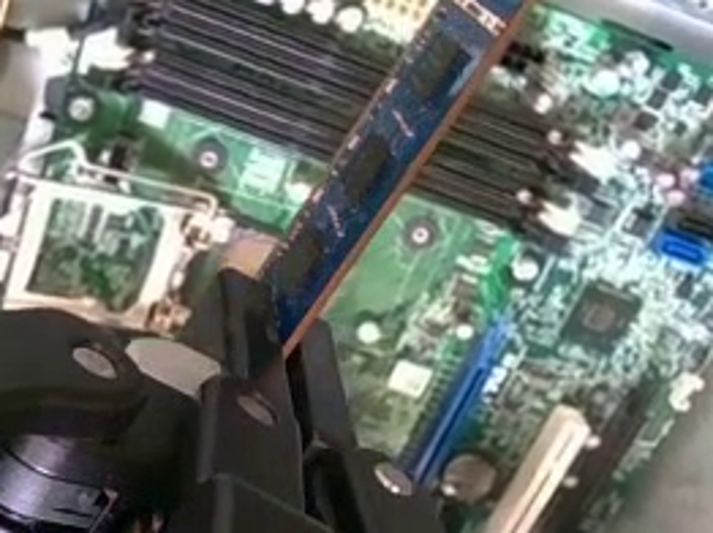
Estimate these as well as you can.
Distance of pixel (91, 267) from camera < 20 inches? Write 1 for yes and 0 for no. 1
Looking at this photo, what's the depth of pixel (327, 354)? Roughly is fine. approx. 6 inches
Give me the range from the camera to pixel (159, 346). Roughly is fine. approx. 5 inches
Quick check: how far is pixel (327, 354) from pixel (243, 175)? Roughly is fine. approx. 8 inches
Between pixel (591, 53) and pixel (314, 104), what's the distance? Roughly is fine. approx. 3 inches
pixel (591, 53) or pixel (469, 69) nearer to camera pixel (469, 69)
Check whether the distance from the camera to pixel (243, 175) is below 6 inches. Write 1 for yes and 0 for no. 0
